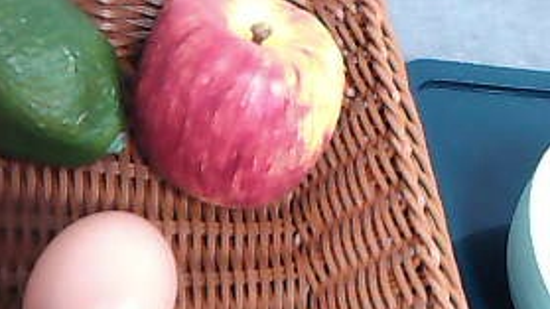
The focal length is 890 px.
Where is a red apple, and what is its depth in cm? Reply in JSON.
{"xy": [241, 73], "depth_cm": 28.7}
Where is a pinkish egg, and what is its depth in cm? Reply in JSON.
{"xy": [97, 304], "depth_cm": 26.6}
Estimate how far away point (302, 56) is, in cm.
30.1
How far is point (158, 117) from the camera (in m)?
0.301
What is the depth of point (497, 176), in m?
0.430
